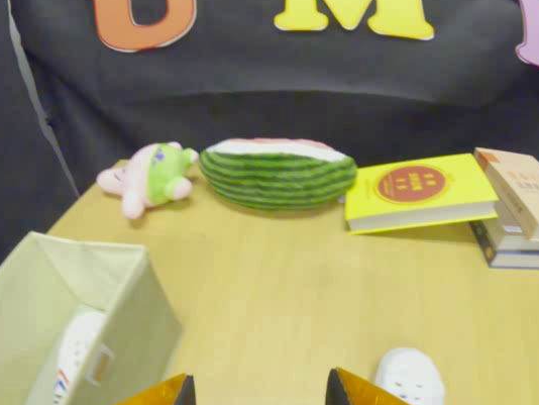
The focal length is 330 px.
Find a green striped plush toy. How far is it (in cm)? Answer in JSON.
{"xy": [266, 174], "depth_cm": 53.6}
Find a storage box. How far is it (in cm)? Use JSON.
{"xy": [60, 275], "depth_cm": 41.5}
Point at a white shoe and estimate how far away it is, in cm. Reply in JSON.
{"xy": [405, 376], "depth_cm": 31.1}
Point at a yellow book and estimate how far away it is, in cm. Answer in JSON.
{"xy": [428, 191], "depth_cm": 51.0}
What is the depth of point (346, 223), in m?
0.585
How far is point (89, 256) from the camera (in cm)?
34.7
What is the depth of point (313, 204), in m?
0.572
